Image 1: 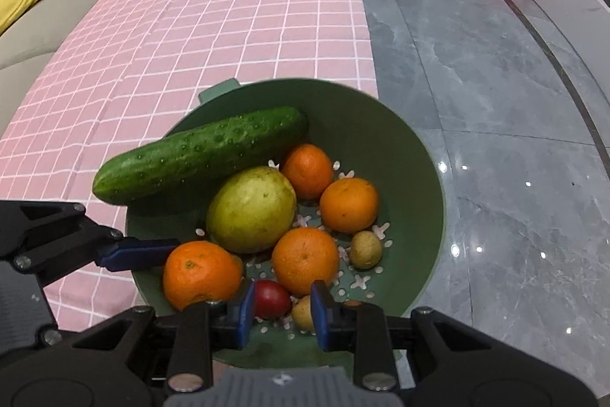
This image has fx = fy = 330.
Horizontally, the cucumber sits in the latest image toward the left.
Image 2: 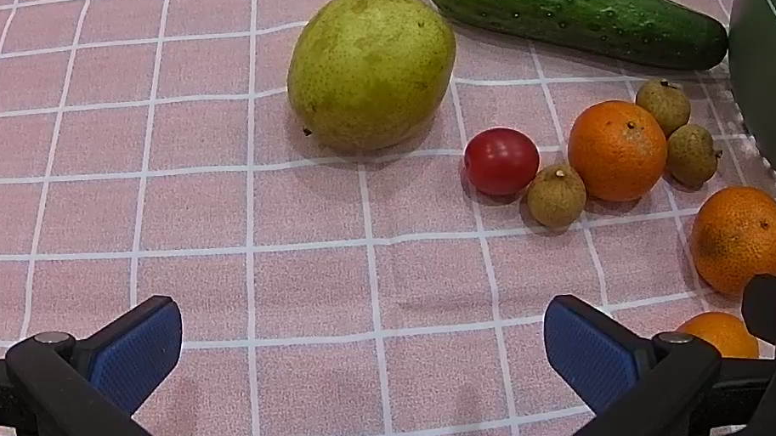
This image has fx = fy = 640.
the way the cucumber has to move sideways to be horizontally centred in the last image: left.
